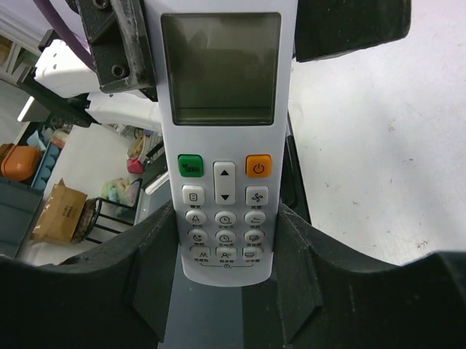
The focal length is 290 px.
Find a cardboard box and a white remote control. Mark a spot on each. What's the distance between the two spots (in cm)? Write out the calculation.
Cardboard box: at (55, 227), depth ~ 186.2 cm
White remote control: at (222, 52), depth ~ 9.2 cm
Offset in the image plane ~ 121.4 cm
Depth offset = 186.2 - 9.2 = 177.0 cm
Distance = sqrt(offset in the image plane**2 + depth offset**2) = sqrt(121.4**2 + 177.0**2) = 214.6 cm
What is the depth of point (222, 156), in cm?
11.0
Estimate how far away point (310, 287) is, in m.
0.082
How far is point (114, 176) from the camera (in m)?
2.536
